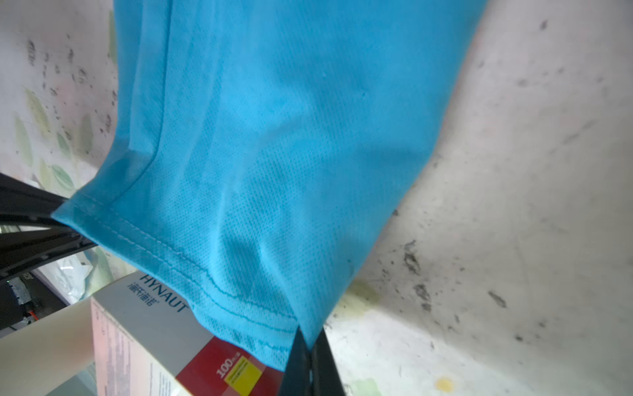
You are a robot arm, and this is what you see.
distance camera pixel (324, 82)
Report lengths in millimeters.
The camera is 86 mm from pixel (324, 82).
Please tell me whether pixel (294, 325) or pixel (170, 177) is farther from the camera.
pixel (170, 177)
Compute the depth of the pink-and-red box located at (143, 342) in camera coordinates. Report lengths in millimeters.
About 123 mm.
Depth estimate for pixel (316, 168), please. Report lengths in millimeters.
About 92 mm.
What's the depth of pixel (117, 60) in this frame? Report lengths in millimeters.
Depth: 129 mm.
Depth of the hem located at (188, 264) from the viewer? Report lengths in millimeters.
It's roughly 118 mm from the lens.
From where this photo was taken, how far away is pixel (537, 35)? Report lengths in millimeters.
Close to 68 mm.
